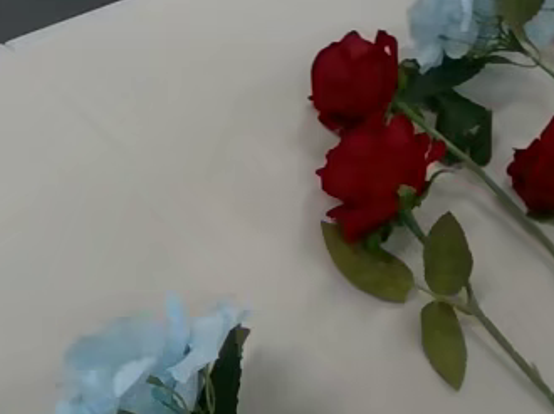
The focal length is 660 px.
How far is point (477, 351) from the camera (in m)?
0.433
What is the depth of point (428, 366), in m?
0.420
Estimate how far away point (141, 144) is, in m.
0.488
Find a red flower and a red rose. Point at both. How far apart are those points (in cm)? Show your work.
Red flower: at (370, 168), depth: about 42.9 cm
Red rose: at (353, 79), depth: about 48.6 cm
Offset in the image plane: about 7.7 cm
Depth offset = 48.6 - 42.9 = 5.7 cm
Straight-line distance = sqrt(offset in the image plane^2 + depth offset^2) = sqrt(7.7^2 + 5.7^2) = 9.6 cm
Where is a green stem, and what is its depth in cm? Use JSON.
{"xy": [474, 307], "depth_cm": 44.7}
